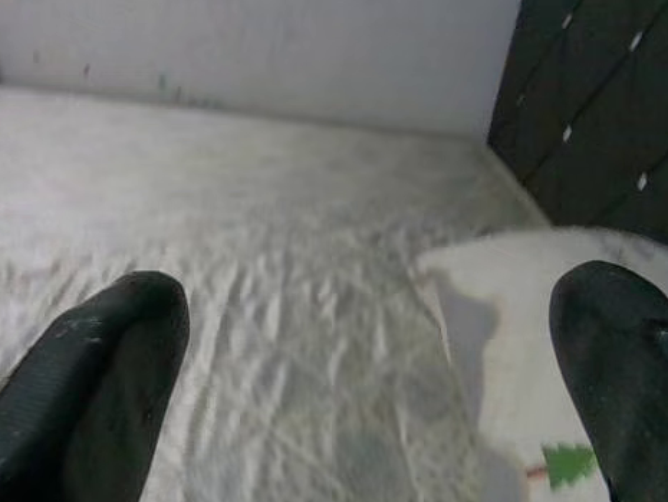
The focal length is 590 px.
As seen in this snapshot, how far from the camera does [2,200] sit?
35.86 inches

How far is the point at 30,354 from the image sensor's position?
71mm

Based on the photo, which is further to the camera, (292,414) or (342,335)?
(342,335)

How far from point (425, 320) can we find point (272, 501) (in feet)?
1.142

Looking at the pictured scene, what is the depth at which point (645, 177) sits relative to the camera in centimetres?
82.5

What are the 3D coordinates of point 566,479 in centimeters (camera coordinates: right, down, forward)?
(16.9, 16.6, 41.7)

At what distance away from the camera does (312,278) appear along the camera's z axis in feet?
2.698

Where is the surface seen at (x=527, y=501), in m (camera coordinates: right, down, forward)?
(0.142, 0.184, 0.421)

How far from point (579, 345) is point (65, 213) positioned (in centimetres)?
92.6

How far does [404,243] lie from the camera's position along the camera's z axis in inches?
37.28

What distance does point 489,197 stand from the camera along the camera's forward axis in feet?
3.832

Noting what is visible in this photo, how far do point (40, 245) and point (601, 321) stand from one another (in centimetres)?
85.3

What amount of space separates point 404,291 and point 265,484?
0.383m

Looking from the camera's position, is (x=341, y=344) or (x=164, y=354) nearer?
(x=164, y=354)

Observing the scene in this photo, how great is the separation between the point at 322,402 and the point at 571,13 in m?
0.894

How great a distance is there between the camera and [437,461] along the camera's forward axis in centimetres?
56.4

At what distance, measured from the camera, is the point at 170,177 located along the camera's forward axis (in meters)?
1.059

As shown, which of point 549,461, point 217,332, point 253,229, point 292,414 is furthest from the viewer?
point 253,229

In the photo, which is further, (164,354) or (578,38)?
(578,38)

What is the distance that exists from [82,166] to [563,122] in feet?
2.878

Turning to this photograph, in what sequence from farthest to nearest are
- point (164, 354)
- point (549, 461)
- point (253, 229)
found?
point (253, 229) → point (549, 461) → point (164, 354)

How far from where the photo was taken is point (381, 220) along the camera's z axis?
101.2 cm

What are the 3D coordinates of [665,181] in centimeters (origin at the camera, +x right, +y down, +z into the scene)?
(44.6, -9.2, 78.4)
